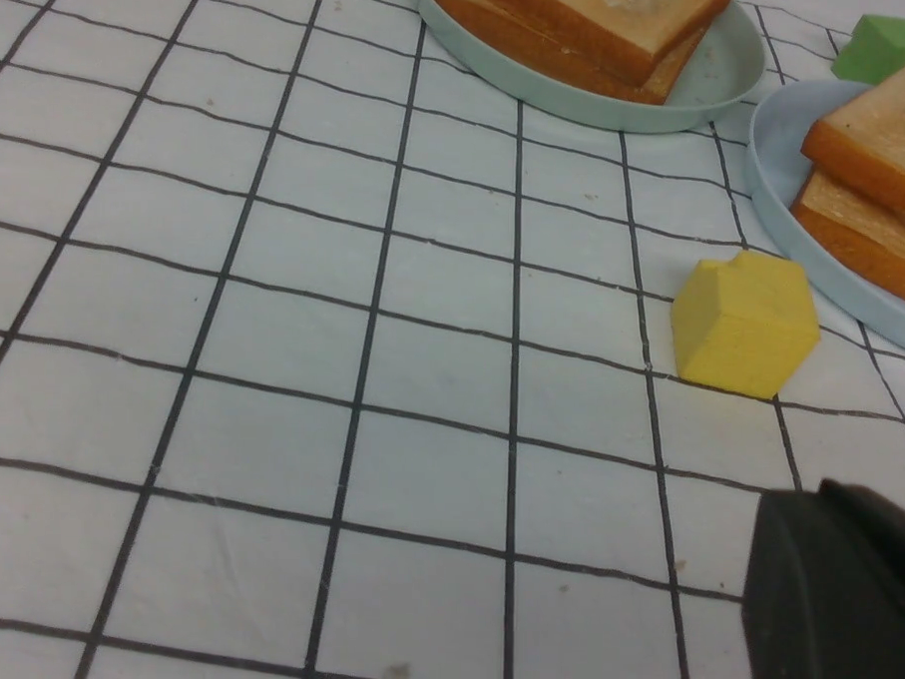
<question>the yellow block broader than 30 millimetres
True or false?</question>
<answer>True.</answer>
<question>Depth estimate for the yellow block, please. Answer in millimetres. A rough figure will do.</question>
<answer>296 millimetres.</answer>
